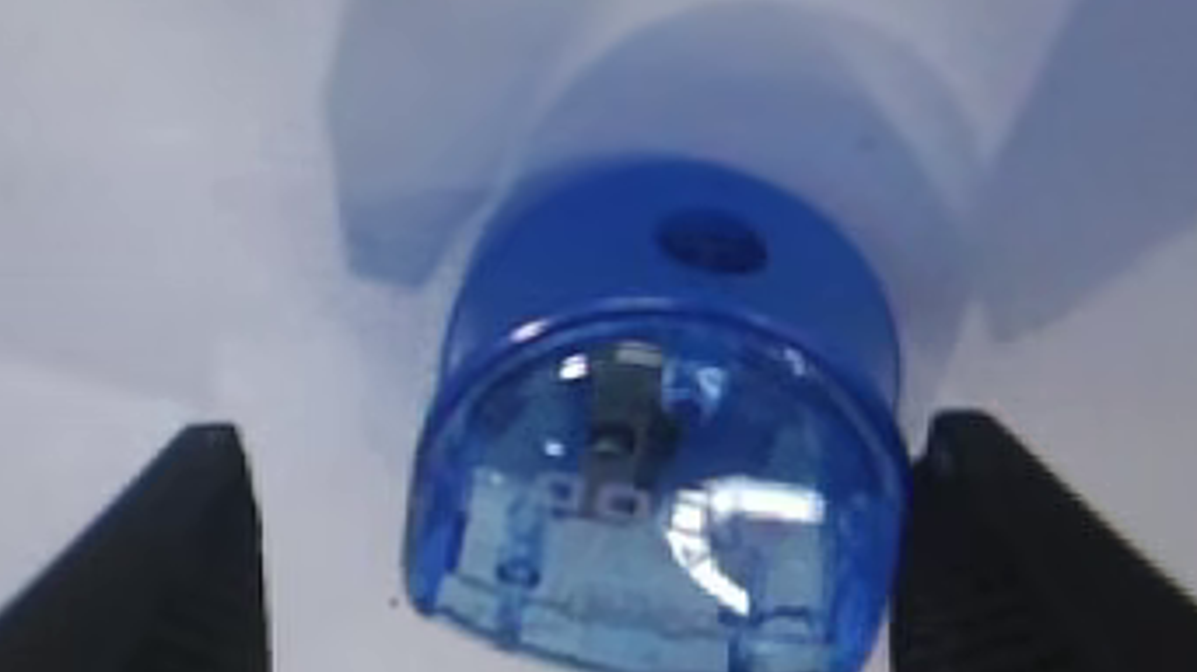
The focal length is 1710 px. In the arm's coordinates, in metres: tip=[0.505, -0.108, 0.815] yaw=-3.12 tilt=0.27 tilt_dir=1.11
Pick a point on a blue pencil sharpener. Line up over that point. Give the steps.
Blue pencil sharpener: pixel (659, 463)
Where the gripper would land: (567, 469)
Gap right in the image ≈ 0.007 m
Gap up in the image ≈ 0.002 m
Image right, in the arm's axes = (cos(yaw), sin(yaw)) = (cos(-3.12), sin(-3.12)) = (-1.000, -0.022)
Image up, in the arm's axes = (-sin(yaw), cos(yaw)) = (0.022, -1.000)
Move = gap right × image right + gap up × image up = 0.007 × (-1.000, -0.022) + 0.002 × (0.022, -1.000) = (-0.007, -0.002) m
New position = tip + move = (0.505, -0.108) + (-0.007, -0.002) = (0.498, -0.110) m
Length of the move = √((-0.007)² + (-0.002)²) = 0.007 m
Lined up before moving (within 0.02 m)? 0.007 < 0.02, so yes
